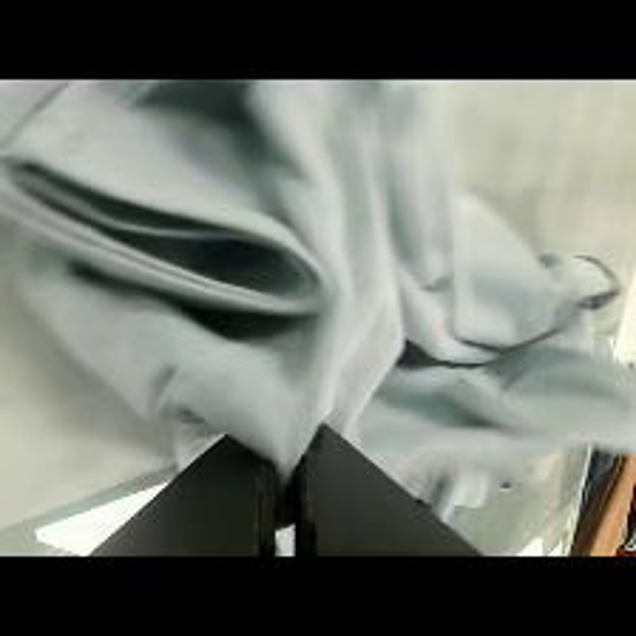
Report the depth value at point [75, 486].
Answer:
The image puts point [75, 486] at a depth of 240 millimeters.
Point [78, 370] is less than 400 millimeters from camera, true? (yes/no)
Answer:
Yes
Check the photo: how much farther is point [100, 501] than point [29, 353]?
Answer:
Along the optical axis, point [100, 501] lies beyond point [29, 353] by 37 millimeters.
